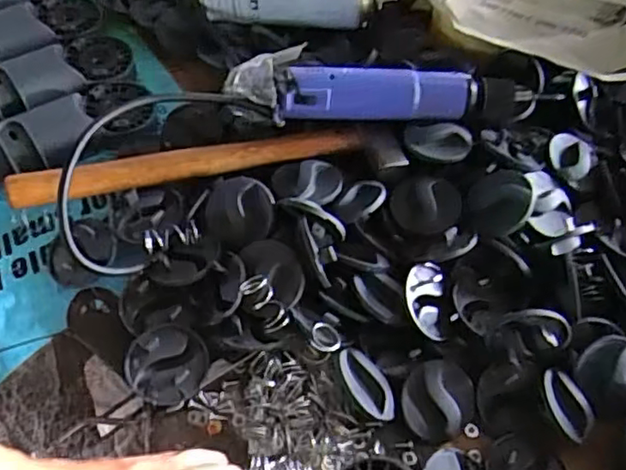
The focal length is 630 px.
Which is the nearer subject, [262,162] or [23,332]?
[23,332]

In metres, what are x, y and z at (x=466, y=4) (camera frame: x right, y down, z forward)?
(0.141, -0.212, 0.585)

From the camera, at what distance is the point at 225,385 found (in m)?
0.46

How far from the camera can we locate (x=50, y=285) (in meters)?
0.49

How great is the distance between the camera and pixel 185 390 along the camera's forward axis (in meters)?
0.44

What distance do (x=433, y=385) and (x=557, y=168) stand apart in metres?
0.23

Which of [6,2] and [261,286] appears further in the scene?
[6,2]

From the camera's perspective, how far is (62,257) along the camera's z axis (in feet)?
1.57

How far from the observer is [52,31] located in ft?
2.00

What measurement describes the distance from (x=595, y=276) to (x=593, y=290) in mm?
11

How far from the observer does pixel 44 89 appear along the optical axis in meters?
0.56

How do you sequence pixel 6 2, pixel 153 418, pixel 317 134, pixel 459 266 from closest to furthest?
pixel 153 418, pixel 459 266, pixel 317 134, pixel 6 2

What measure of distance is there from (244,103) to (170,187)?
0.303ft

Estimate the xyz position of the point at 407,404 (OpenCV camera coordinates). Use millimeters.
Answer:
(68, 121, 452)

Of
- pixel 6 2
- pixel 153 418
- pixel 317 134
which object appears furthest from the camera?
pixel 6 2

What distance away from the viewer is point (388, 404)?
1.447ft

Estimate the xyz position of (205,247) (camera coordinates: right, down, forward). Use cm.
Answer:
(-8.5, 1.0, 49.5)

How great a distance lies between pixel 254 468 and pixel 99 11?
1.600ft

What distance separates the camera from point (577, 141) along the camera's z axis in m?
0.56

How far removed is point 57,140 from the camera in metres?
0.53

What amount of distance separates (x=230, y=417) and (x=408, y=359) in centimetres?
13.6

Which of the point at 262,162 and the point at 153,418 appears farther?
the point at 262,162

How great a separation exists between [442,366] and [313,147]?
0.692ft
